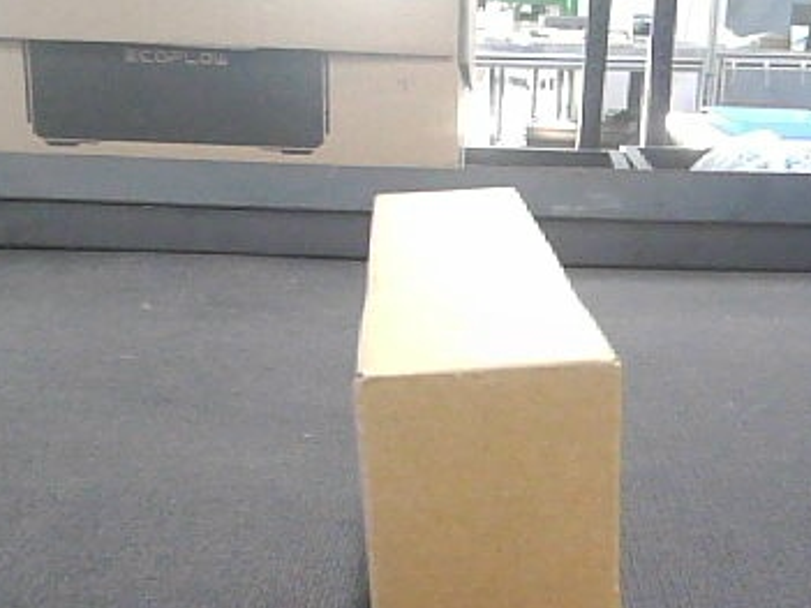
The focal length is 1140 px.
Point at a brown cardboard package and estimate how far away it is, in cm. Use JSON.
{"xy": [486, 447], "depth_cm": 24.9}
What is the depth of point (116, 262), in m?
0.937
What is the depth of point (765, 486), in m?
0.552
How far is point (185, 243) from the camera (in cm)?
96.8
